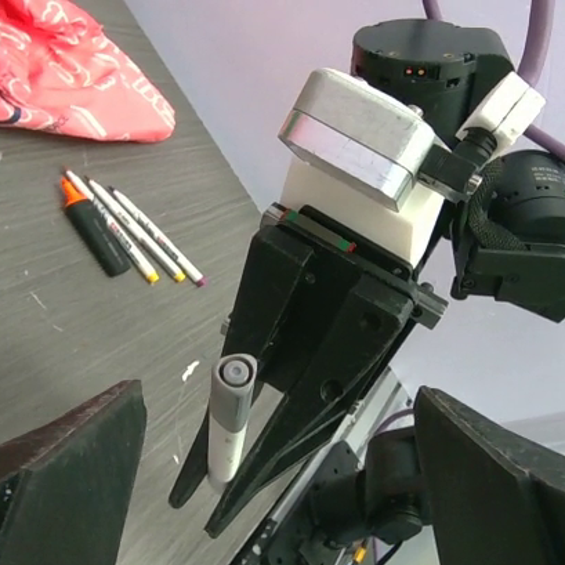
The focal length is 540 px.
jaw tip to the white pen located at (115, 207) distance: 17 in
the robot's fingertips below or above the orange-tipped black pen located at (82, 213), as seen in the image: below
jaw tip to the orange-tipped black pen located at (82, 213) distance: 16 in
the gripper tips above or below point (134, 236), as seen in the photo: below
